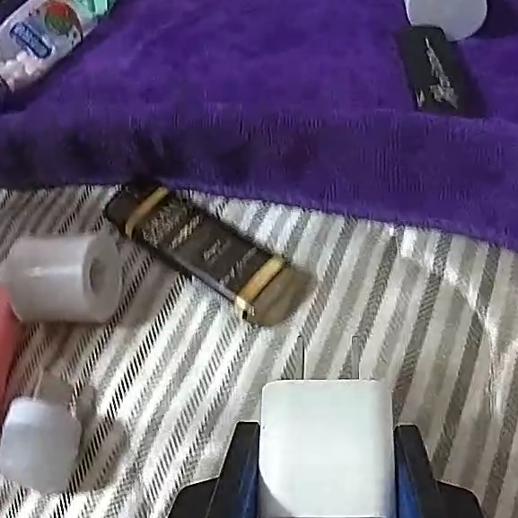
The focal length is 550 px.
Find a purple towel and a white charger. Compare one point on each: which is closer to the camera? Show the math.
Purple towel: at (243, 67), depth ≈ 23.3 cm
White charger: at (328, 435), depth ≈ 10.5 cm
Compare the depths: 10.5 < 23.3
Closer: white charger
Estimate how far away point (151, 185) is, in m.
0.192
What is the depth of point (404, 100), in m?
0.208
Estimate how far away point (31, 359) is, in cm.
17.1
